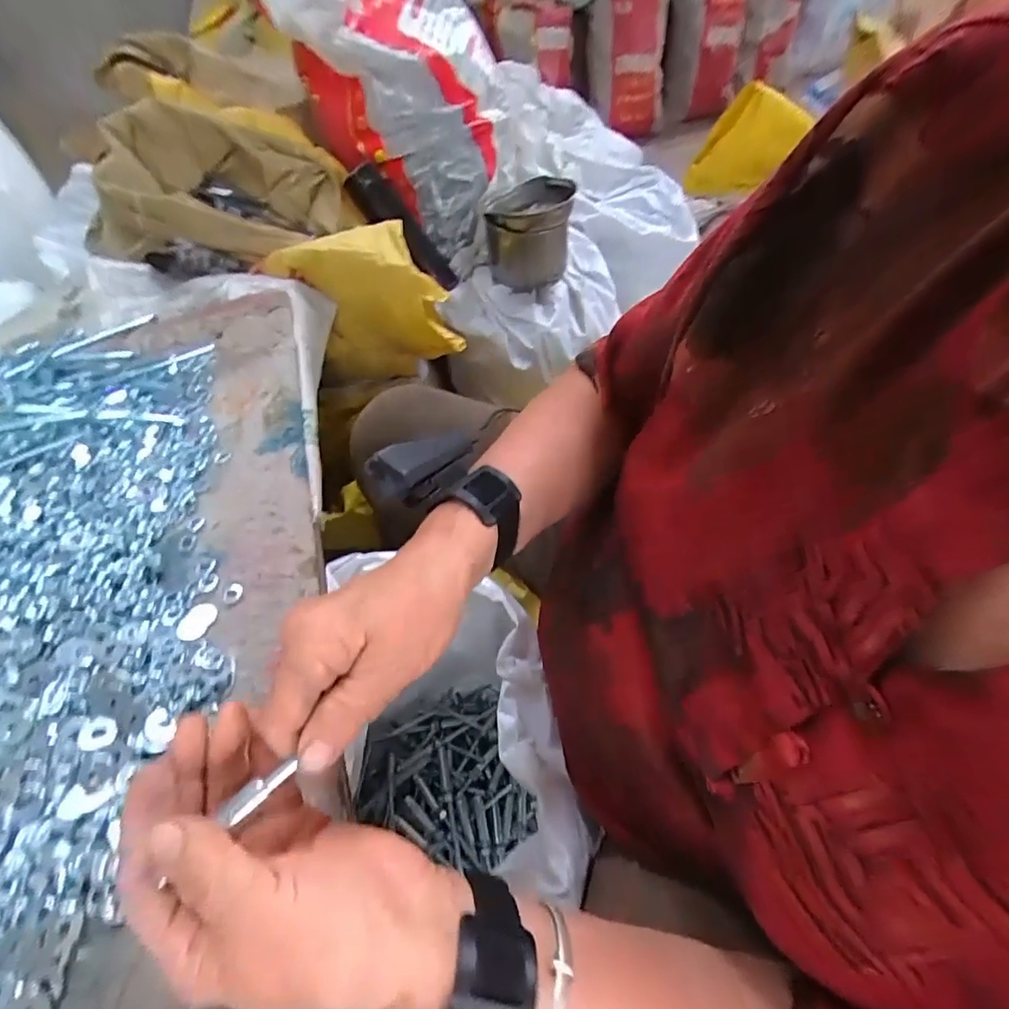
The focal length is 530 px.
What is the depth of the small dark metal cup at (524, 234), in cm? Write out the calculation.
Edge pixels: (529, 179), (529, 292)
Real span ≈ 18.8 cm
Span in pixels = 292 - 179 = 113 px
Depth = focal length * real span / span in pixels = 530 * 18.8 / 113 = 88.2 cm
